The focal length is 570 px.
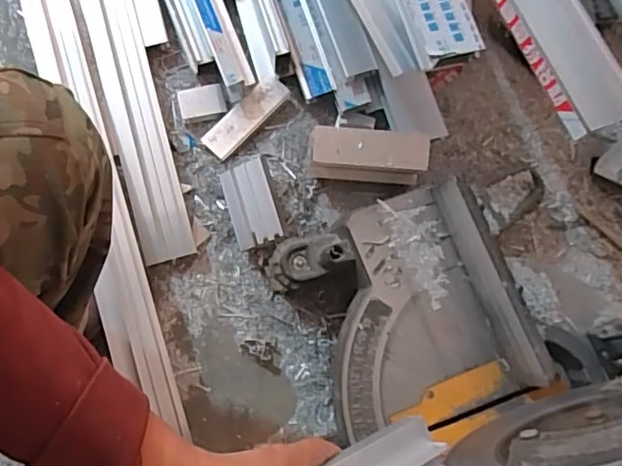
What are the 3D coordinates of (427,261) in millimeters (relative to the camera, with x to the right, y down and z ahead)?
(124, 31, 662)

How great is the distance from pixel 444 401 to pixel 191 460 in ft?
1.197

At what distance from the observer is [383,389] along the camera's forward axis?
2.076 ft

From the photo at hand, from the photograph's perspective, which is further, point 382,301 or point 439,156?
point 439,156

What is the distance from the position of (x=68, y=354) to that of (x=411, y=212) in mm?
443

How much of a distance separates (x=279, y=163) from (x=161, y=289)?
23.6cm

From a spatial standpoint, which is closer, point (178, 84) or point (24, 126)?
point (24, 126)

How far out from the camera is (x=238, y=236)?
2.457 feet

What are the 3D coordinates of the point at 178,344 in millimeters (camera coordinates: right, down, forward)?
(-175, 145, 733)

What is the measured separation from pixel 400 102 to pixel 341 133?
0.449 ft

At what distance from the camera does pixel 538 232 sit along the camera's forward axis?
83.2cm

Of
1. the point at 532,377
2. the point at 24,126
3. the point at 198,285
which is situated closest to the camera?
the point at 24,126

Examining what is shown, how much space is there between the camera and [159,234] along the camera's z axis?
2.462ft

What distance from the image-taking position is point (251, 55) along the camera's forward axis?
0.846 meters

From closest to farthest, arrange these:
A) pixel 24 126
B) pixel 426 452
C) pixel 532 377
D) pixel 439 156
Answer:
pixel 24 126
pixel 426 452
pixel 532 377
pixel 439 156

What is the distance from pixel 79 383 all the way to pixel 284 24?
613 millimetres

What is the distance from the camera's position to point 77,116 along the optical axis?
0.368m

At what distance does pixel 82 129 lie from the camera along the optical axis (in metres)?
0.362

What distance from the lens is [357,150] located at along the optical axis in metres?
0.722

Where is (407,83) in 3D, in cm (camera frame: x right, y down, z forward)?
(13.1, -21.1, 82.9)

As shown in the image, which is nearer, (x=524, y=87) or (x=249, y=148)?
(x=249, y=148)

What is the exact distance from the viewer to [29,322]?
311 mm

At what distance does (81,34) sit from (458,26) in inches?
19.89
